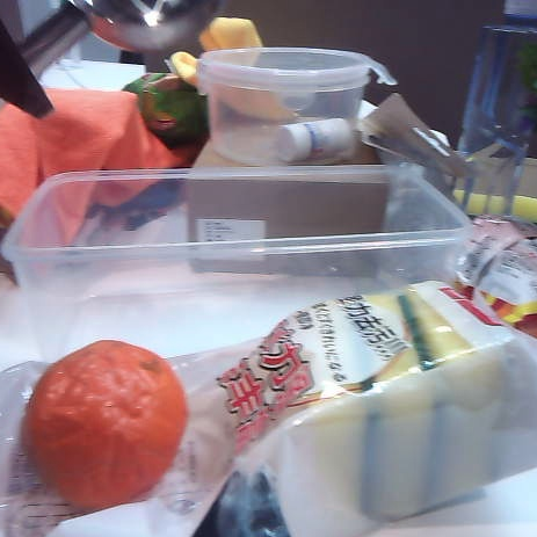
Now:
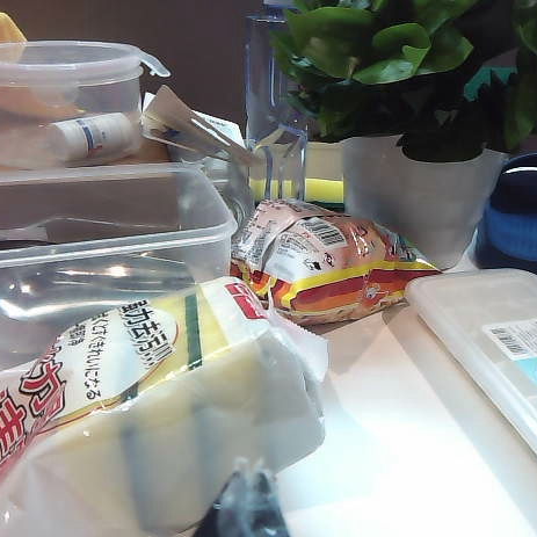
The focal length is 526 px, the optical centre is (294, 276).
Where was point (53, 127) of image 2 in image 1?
[284, 128]
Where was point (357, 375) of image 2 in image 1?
out of view
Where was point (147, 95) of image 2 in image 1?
[364, 103]
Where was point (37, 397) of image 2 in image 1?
[277, 373]
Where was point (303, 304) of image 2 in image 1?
[526, 328]
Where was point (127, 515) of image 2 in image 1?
[354, 501]
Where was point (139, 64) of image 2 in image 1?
[369, 72]
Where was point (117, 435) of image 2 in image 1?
[364, 418]
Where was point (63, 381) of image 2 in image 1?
[304, 361]
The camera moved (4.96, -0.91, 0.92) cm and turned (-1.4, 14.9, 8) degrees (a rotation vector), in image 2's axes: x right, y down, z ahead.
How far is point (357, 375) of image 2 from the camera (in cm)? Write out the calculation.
Same point in image 1: out of view, so can't triangulate
Estimated depth ≈ 35.5 cm
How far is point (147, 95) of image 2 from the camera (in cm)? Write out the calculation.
Same point in image 1: (364, 103)
Lens distortion: small
Without the rotation = (364, 103) rotated by (1.4, -14.9, -8) degrees = (201, 89)
Parallax in x = 201 - 147 = 54 px
Pixels from centre = 201 - 294 = -93 px
Depth = (focal length · move right - pixels from centre · move ahead) / parallax = (526 · 4.96 - (-93) · 0.92) / 54 = (2608.96 - (-85.56)) / 54 = 2694.52 / 54 = 49.9 cm
